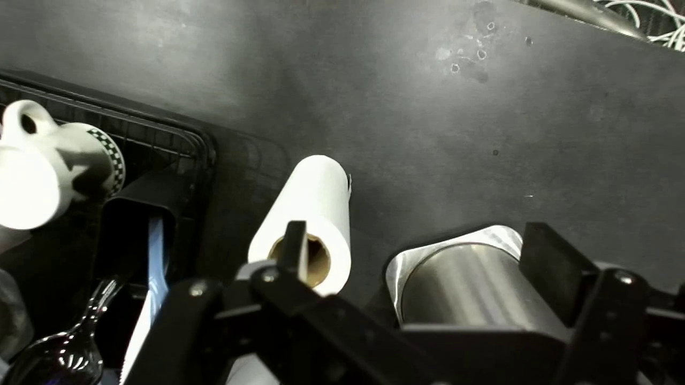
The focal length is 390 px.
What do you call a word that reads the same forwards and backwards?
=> It's called a palindrome.
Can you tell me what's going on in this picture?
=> A black robotic gripper is poised over a dark countertop with a white paper roll, a shiny metal object, and a black dish rack holding a mug and utensils.
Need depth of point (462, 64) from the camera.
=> 412 mm
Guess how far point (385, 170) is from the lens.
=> 443 mm
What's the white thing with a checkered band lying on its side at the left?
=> A mug
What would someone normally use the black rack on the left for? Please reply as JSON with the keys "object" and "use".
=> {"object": "dish rack", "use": "holding washed dishes and utensils while they dry"}
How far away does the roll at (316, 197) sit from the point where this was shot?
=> 277 mm
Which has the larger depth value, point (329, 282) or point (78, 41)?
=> Point (78, 41)
